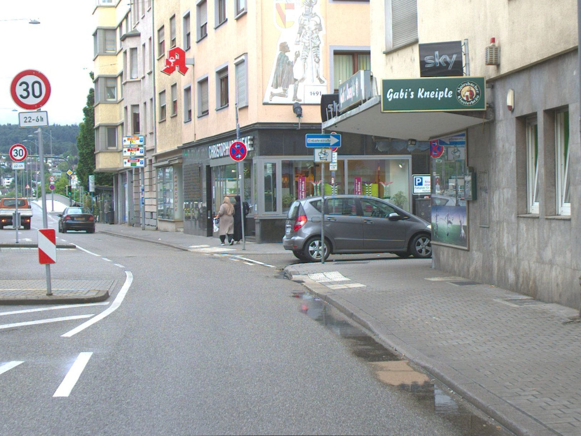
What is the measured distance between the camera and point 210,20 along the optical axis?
50720 millimetres

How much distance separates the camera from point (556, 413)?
28.3 feet

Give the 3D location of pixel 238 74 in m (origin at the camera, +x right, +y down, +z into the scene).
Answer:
(-1.87, -5.11, 44.63)

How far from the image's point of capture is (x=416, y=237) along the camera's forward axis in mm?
29774

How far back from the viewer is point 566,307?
51.6 feet

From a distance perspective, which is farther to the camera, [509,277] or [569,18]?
[509,277]

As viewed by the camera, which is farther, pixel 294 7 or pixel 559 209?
pixel 294 7

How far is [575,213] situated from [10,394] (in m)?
8.73

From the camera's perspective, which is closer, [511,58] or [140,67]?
[511,58]

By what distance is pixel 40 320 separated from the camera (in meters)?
15.5

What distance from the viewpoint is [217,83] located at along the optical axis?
4975 cm

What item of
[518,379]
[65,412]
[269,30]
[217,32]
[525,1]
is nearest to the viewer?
[65,412]

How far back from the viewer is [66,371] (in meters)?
11.3

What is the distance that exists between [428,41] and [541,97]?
5838 mm

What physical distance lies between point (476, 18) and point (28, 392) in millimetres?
12175

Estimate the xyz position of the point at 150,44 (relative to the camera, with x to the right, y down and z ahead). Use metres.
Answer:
(-7.85, -9.63, 69.65)

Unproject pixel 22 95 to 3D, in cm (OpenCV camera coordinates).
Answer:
(-384, -175, 1781)

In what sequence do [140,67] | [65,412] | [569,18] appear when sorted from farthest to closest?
[140,67] → [569,18] → [65,412]

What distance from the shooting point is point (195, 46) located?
178 feet

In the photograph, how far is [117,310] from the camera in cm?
1722

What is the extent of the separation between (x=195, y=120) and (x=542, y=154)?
37.9 metres

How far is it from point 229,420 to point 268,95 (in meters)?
31.3

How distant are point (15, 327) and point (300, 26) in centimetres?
2635
